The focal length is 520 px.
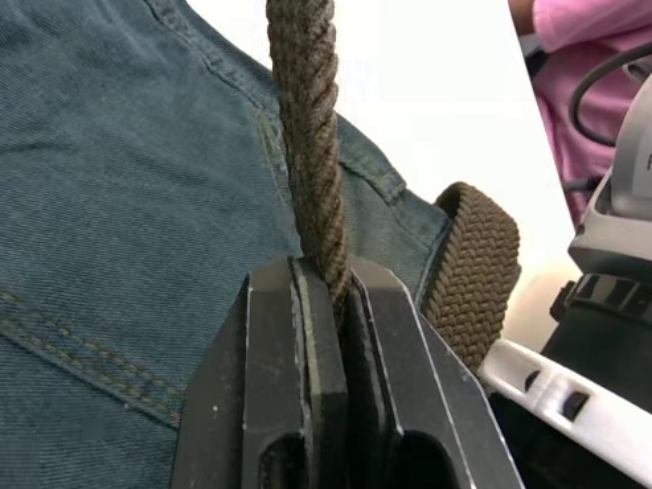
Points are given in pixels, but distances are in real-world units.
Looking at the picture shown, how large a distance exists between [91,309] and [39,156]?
0.05 m

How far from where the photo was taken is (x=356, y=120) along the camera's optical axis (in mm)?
270

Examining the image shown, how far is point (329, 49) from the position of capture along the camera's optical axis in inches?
2.92

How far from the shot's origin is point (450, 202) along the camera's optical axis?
9.81 inches

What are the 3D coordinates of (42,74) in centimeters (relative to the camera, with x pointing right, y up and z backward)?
(-9.3, 5.6, -16.4)

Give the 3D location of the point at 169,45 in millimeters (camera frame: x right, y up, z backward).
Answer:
(-64, 81, -209)

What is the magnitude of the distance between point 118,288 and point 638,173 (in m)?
0.14

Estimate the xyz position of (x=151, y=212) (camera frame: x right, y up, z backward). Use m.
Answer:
(-0.057, 0.011, -0.167)

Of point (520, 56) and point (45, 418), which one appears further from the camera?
point (520, 56)

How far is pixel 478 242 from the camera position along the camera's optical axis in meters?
0.22

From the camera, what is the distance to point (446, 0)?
0.45 metres

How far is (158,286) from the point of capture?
155mm

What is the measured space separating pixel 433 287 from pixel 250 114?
10.3 centimetres

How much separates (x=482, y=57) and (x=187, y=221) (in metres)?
0.33

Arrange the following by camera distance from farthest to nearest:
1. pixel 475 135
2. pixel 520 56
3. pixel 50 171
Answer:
pixel 520 56
pixel 475 135
pixel 50 171

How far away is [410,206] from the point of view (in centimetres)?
23.4

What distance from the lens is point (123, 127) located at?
0.18 metres

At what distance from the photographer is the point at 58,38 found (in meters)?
0.17

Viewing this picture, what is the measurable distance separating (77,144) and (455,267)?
14.4 cm

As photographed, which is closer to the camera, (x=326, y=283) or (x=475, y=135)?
(x=326, y=283)

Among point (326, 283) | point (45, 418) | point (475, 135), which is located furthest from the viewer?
point (475, 135)

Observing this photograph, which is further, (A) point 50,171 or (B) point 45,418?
(A) point 50,171
